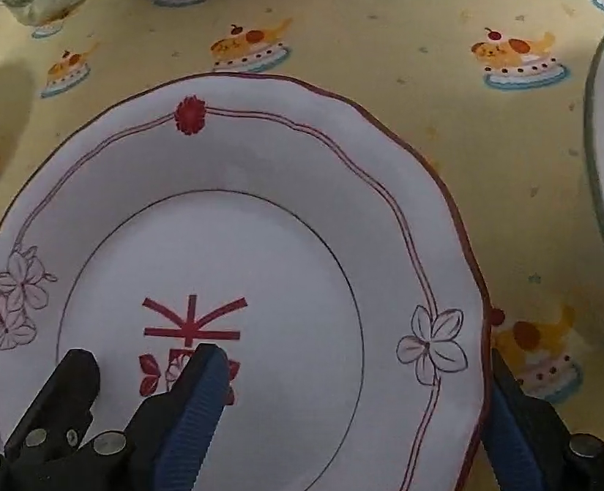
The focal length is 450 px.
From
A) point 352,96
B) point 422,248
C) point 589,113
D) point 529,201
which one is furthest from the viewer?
point 352,96

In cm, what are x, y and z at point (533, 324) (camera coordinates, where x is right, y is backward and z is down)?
(6.9, -12.2, 2.4)

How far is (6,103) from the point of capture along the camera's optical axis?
22.8 centimetres

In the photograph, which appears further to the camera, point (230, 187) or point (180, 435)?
point (230, 187)

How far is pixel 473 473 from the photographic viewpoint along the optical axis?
0.368 feet

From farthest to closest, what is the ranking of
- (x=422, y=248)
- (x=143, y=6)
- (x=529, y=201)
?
1. (x=143, y=6)
2. (x=529, y=201)
3. (x=422, y=248)

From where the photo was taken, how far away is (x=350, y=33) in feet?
0.58

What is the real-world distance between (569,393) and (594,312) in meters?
0.03

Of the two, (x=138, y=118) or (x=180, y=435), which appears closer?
(x=180, y=435)

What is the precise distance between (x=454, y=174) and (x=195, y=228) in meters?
0.09

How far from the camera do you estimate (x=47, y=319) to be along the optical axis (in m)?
0.15

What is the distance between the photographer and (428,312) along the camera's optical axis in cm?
10.6

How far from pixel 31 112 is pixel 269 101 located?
167 millimetres

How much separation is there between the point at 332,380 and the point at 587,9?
7.58 inches

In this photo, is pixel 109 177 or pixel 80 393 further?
pixel 109 177

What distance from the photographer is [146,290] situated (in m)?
0.15

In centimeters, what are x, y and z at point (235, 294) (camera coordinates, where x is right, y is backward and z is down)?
(-2.1, -14.2, 1.6)

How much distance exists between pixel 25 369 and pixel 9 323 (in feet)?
0.06

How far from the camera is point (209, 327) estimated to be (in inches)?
5.56

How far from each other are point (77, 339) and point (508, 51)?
200 millimetres

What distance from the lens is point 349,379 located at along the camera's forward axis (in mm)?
125

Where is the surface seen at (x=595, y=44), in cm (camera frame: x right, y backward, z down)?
(12.3, -14.8, -8.7)

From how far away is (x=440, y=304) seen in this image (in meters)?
0.10
